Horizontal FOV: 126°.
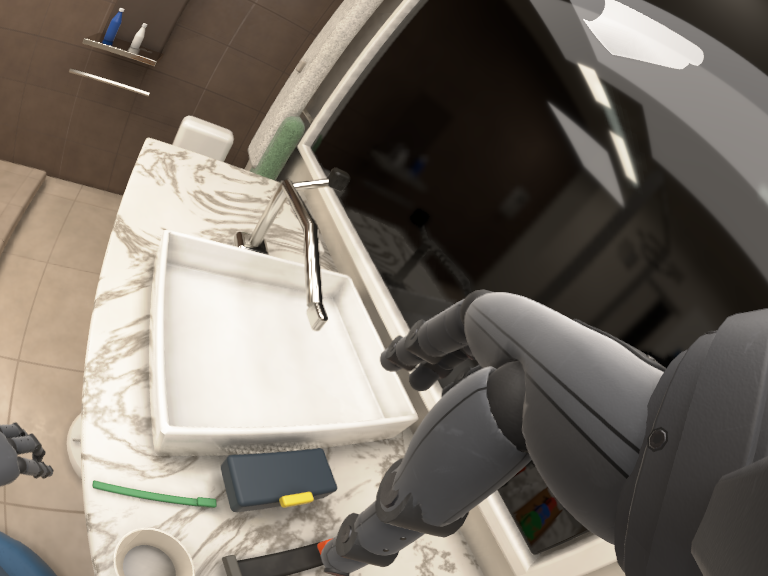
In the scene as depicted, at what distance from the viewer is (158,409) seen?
39.1cm

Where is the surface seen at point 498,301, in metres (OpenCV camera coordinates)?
(0.038, 0.005, 0.113)

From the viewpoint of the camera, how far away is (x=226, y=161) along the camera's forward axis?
2.109 meters

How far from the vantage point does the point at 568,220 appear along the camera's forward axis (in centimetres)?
57.3

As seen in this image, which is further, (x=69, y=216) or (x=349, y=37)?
(x=69, y=216)

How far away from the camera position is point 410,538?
0.307 ft

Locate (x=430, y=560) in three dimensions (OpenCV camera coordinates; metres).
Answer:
(0.092, 0.538, 0.542)

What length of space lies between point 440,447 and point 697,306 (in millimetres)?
554

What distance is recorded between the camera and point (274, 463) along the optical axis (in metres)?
0.456

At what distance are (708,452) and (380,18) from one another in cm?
183.3

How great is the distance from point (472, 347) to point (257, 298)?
76.7cm

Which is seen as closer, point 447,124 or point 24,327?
point 447,124

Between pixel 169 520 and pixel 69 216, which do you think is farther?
pixel 69 216

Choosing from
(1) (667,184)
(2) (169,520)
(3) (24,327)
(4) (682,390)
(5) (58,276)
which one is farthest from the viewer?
(5) (58,276)

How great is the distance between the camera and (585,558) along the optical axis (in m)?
0.389

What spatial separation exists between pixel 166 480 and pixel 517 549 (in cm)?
60.3

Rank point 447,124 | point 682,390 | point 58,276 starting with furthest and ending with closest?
1. point 58,276
2. point 447,124
3. point 682,390

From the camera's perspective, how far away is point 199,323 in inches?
25.15

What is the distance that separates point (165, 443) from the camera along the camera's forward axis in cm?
39.0

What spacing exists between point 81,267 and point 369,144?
161.1cm

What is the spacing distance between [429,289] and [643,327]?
1.523 ft

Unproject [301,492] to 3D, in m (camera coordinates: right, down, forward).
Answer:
(-0.121, 0.301, 0.445)

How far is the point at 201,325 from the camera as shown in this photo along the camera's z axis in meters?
0.639
